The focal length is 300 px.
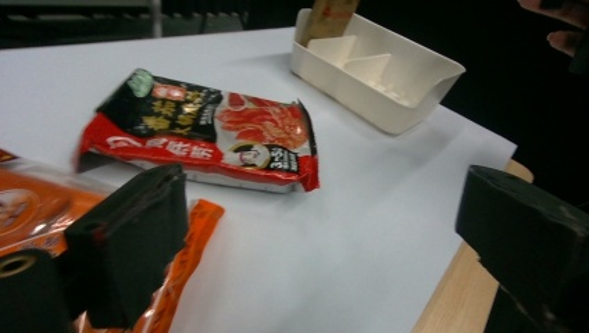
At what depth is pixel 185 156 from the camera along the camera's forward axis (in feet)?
0.85

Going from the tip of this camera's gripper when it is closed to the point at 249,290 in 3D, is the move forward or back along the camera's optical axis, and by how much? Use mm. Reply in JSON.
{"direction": "forward", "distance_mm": 93}

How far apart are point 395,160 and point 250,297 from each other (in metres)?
0.25

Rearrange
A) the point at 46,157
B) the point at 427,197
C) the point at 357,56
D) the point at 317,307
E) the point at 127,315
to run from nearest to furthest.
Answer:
the point at 127,315 → the point at 317,307 → the point at 46,157 → the point at 427,197 → the point at 357,56

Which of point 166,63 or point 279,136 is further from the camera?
point 166,63

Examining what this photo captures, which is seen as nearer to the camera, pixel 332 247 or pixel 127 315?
pixel 127 315

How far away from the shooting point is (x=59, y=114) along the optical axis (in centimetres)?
29.0

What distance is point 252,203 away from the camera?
266 millimetres

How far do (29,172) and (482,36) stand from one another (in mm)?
679

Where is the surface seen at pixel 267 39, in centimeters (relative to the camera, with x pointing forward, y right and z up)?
(58.2, -5.3, 24.7)

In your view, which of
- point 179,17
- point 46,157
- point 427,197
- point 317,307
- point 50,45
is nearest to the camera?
point 317,307

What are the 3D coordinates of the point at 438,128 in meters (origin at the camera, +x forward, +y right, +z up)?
(0.473, 0.226, 0.061)

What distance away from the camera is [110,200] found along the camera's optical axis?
68 millimetres

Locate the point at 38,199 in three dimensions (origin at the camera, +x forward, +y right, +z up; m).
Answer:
(0.197, -0.169, -0.021)

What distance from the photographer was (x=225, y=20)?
2.40 meters

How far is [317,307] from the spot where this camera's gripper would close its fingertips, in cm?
13.3

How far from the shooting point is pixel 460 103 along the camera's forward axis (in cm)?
58.8

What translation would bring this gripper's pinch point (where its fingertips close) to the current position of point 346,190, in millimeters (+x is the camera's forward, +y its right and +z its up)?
(196, 44, -17)

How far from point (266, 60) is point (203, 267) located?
0.39 m

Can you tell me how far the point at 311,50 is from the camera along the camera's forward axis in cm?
46.0

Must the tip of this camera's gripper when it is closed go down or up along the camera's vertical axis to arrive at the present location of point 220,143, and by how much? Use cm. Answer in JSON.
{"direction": "up", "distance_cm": 2.9}

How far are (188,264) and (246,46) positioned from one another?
0.44m

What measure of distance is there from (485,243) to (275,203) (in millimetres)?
208

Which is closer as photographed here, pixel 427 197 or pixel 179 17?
pixel 427 197

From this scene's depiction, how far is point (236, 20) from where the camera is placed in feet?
8.04

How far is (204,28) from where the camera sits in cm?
218.9

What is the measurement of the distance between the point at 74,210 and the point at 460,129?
0.52 metres
